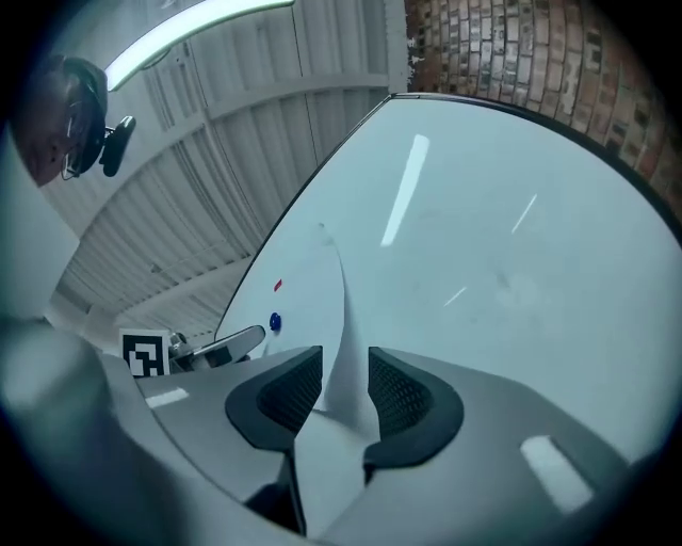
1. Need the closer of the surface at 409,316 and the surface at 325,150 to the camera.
surface at 409,316
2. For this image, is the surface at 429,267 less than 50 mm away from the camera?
no
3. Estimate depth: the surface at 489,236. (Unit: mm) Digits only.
84
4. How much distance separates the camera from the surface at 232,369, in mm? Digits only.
63
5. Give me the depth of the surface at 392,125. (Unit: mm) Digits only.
196
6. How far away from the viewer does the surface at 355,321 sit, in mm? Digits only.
140
